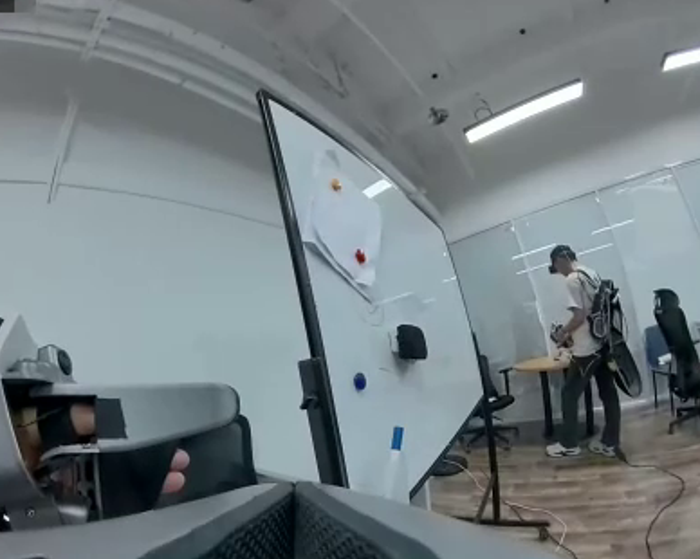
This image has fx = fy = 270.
| camera proximity the spot at pixel x=450, y=192 vs the spot at pixel x=224, y=159 | the spot at pixel x=224, y=159 |
| sensor-to-spot at pixel x=138, y=291 distance | 100 centimeters |
| depth at the spot at pixel x=520, y=195 | 313 centimeters |
| camera-nearest of the spot at pixel x=199, y=280 and the spot at pixel x=175, y=330 | the spot at pixel x=175, y=330 |
| viewer distance to the spot at pixel x=489, y=190 | 336 centimeters |
| the spot at pixel x=450, y=192 distance from the spot at pixel x=175, y=330 | 364 centimeters |
